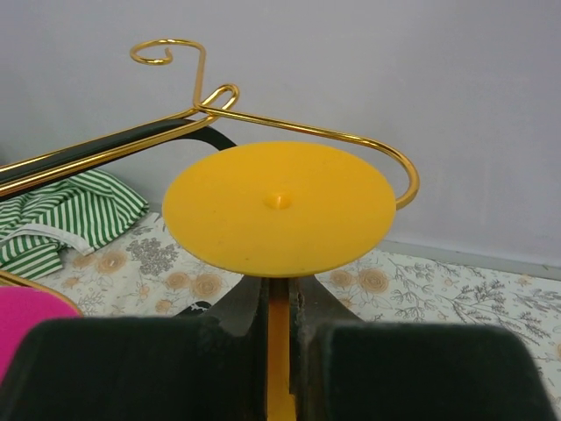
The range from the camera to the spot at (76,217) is 526 millimetres.
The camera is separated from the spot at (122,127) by 494 millimetres.
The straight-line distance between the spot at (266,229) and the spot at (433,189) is 396 millimetres.
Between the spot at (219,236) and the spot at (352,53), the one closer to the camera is the spot at (219,236).
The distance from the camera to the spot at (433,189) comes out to 438 millimetres.
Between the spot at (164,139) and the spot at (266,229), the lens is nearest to the spot at (266,229).
